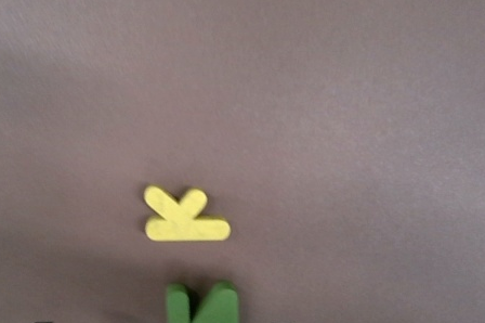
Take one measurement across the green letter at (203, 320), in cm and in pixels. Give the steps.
Physical size: about 2.9 cm
Opposite edges: (168, 322), (238, 319)
Size in the image = sqrt((238 - 168)^2 + (322 - 319)^2) = 70 px
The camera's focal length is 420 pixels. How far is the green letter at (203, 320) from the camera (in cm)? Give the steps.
Depth = focal length * physical size / size in the image = 420 * 2.9 / 70 = 17.4 cm
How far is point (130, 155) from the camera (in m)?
0.17
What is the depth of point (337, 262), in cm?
18.1
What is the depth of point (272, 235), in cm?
17.8
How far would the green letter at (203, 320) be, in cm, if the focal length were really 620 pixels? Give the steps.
Depth = focal length * physical size / size in the image = 620 * 2.9 / 70 = 25.7 cm
